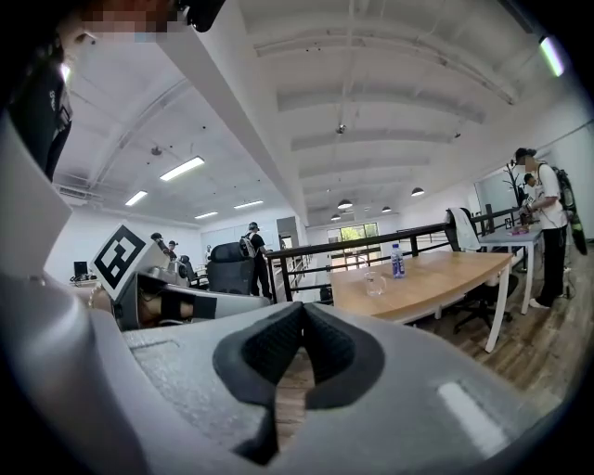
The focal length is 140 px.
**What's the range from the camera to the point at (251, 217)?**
19.6 feet

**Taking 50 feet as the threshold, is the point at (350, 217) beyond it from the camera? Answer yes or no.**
No

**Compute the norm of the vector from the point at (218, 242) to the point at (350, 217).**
20.6 feet

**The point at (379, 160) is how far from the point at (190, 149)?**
19.1 feet

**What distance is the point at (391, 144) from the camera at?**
11.5 feet

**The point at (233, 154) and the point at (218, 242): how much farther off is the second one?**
8.0 feet

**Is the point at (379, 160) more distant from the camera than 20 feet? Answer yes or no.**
No

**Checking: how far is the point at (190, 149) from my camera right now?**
8.4 feet

